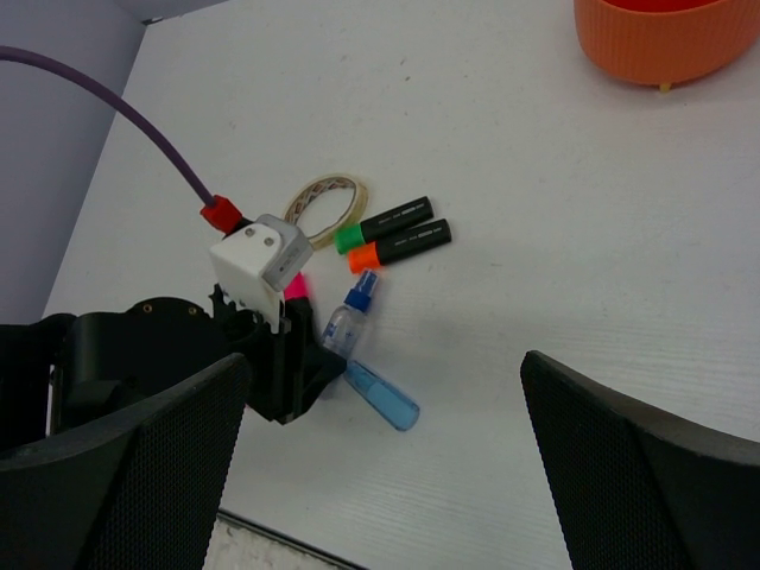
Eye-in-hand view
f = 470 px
### If this photo were printed on thin paper and viewed from the front, which side would the round orange plastic tub at (643, 44) be on, left or right?
right

### Which direction, right or left, would you tug the round orange plastic tub at (643, 44) to get it farther from the middle of the image?
right

